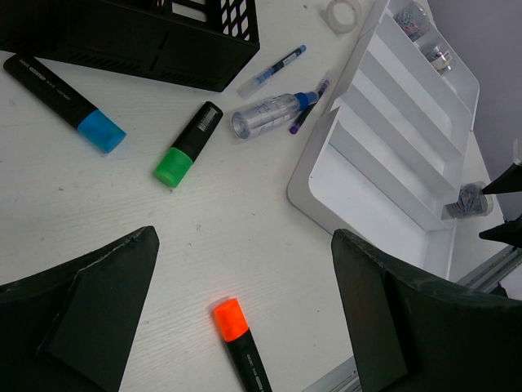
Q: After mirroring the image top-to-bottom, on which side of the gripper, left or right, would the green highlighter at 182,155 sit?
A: left
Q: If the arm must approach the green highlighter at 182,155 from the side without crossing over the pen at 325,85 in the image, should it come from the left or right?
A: left
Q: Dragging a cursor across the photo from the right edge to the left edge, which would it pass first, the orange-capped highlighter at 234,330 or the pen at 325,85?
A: the pen
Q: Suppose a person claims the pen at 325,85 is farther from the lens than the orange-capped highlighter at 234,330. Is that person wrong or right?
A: right
